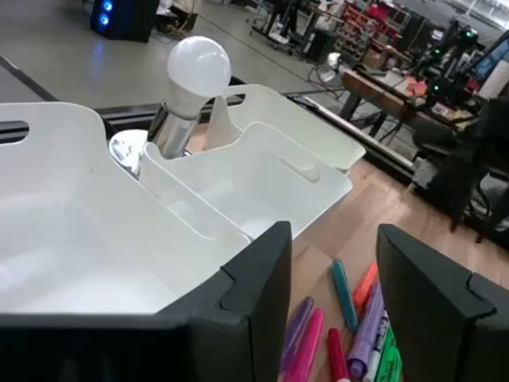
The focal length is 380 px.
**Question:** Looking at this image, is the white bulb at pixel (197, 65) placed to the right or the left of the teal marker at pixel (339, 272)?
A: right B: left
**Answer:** B

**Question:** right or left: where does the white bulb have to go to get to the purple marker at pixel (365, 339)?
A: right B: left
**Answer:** A

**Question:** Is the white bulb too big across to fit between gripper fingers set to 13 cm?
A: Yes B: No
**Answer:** B

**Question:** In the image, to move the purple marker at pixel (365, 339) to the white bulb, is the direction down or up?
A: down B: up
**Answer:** B

